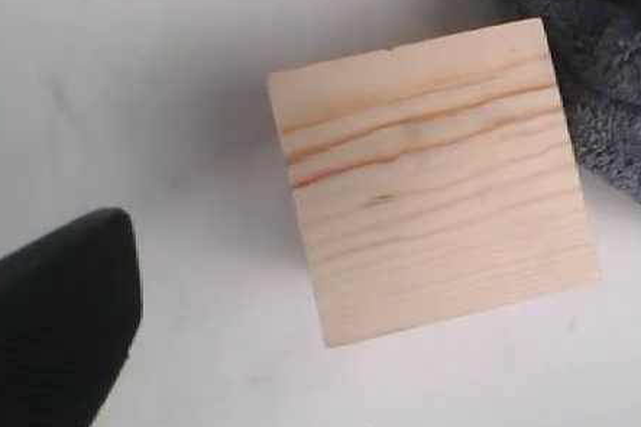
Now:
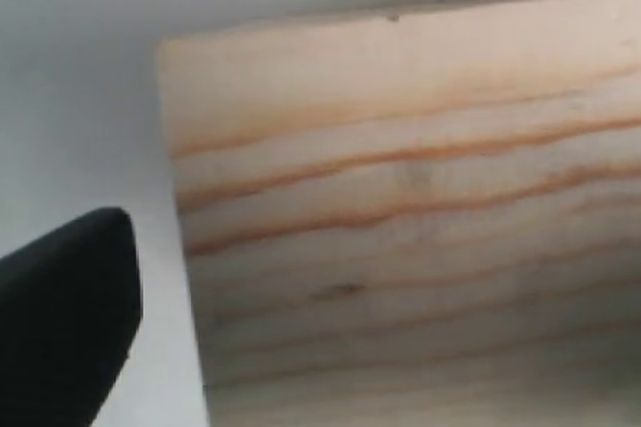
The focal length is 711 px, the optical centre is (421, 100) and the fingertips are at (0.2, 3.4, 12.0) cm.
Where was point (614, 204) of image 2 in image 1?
[519, 135]
